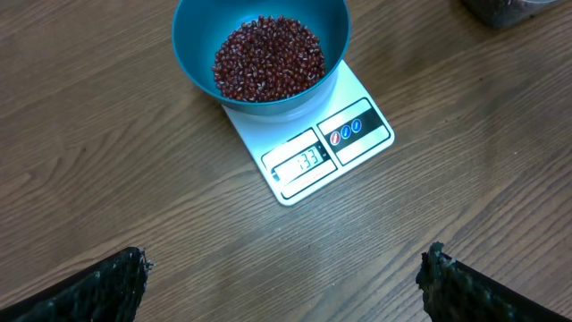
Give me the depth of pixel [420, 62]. Roughly 37.0 centimetres from the viewpoint.
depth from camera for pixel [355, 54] Depth: 37.6 centimetres.
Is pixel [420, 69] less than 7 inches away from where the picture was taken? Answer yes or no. No
